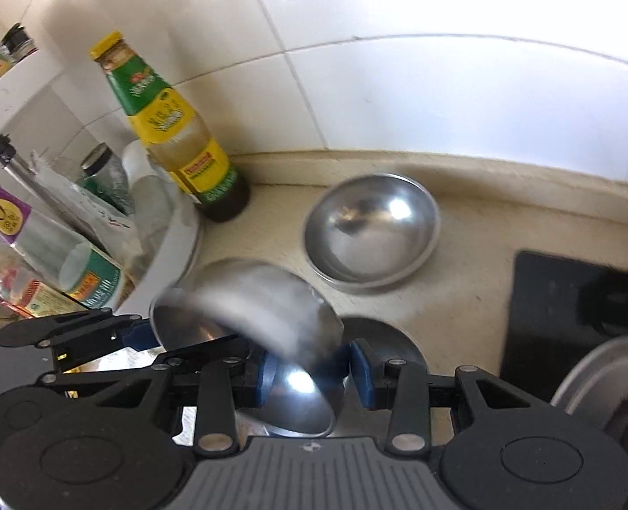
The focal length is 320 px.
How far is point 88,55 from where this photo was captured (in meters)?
0.295

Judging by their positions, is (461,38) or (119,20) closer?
(461,38)

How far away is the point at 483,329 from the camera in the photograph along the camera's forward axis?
0.764 feet

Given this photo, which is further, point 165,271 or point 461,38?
point 165,271

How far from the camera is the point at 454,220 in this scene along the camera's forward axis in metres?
0.297

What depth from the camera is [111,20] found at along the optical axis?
0.248m

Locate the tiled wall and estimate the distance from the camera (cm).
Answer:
[441, 73], 22.1 cm

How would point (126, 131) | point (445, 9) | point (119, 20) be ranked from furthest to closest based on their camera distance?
point (126, 131) > point (119, 20) > point (445, 9)

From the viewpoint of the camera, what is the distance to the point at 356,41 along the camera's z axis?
22.5 cm

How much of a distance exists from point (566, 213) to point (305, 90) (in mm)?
284

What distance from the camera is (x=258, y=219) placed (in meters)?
0.388

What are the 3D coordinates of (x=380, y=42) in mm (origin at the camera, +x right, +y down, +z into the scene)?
(53, -170, 218)

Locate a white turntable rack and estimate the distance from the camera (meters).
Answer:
(177, 245), 0.352 meters

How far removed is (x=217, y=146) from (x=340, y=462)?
1.173ft

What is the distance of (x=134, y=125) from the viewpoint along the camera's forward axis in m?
0.279

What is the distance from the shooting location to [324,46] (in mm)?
238

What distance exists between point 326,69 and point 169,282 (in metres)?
0.279

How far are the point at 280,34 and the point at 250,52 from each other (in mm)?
40

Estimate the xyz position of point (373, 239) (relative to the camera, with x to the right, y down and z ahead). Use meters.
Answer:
(0.054, -0.014, 0.295)

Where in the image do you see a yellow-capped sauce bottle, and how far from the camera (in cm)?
(177, 139), 29.9 cm
